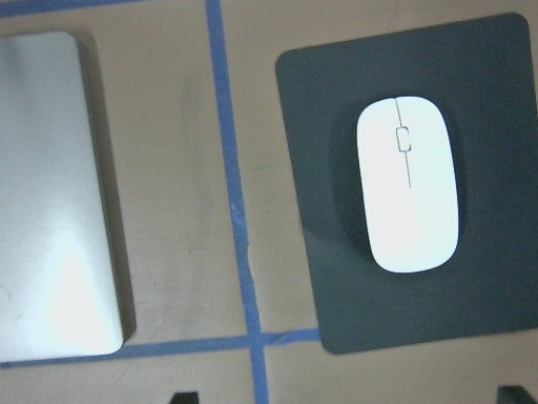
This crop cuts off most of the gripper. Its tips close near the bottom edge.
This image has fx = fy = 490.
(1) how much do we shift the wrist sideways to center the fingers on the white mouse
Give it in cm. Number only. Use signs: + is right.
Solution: +4.8
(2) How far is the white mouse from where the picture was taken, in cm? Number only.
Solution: 30.2
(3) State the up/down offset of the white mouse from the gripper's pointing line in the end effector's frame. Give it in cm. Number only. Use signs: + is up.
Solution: +7.9
